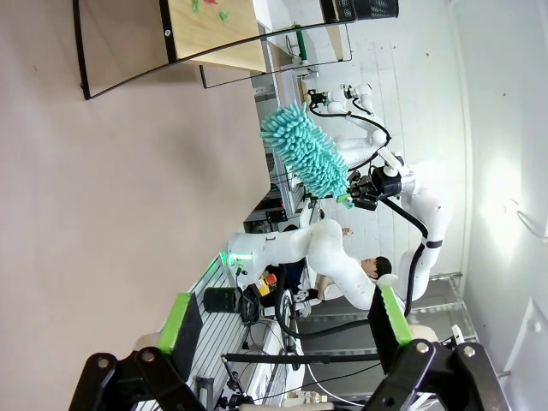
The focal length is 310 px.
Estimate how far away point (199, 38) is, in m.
0.357
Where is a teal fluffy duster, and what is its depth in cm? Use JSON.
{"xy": [309, 153], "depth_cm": 60.9}
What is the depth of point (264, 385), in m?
0.967
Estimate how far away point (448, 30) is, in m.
2.526
